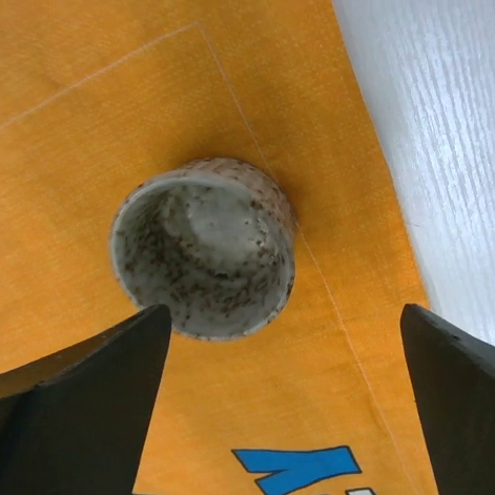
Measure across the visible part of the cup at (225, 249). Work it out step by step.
True size ≈ 7.0 cm
Edge pixels: (110, 249), (293, 249)
Size in the image = 293 - 110 = 183 px
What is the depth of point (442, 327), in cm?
11.8
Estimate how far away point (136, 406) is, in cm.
11.6
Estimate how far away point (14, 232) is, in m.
0.200
